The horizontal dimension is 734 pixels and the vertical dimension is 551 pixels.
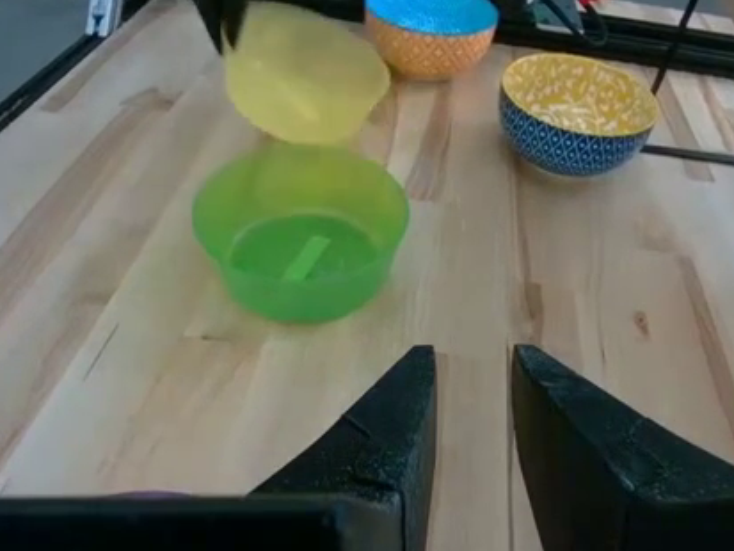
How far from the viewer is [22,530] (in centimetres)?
3.7

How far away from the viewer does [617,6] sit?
2.249 feet

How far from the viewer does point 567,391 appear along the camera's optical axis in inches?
3.23

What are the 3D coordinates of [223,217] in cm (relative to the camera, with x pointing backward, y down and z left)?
(-35.0, -3.4, 8.3)

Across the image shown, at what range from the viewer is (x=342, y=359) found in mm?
309

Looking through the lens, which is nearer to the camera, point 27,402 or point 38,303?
point 27,402

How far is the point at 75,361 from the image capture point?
30.3 centimetres

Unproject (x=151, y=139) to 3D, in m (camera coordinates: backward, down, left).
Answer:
(-0.440, -0.099, 0.154)

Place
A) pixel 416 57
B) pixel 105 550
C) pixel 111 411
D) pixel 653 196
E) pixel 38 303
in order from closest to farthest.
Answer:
pixel 105 550
pixel 111 411
pixel 38 303
pixel 653 196
pixel 416 57

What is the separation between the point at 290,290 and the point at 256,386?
0.051 meters

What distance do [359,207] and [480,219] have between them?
0.282 ft

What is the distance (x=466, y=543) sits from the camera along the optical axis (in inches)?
9.67

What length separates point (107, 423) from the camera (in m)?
0.280

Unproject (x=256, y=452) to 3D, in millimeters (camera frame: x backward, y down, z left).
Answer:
(-272, 81, 50)

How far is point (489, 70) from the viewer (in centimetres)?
55.1

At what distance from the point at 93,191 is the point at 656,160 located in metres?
0.424

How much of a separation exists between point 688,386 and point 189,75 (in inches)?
17.70

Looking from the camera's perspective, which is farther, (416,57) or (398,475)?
(416,57)

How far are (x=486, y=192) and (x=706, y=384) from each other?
19.5cm

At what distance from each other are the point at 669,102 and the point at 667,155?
0.101 meters

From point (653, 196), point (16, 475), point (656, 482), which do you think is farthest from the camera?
point (653, 196)

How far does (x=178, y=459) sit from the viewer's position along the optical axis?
269 millimetres

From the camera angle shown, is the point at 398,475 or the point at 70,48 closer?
the point at 398,475
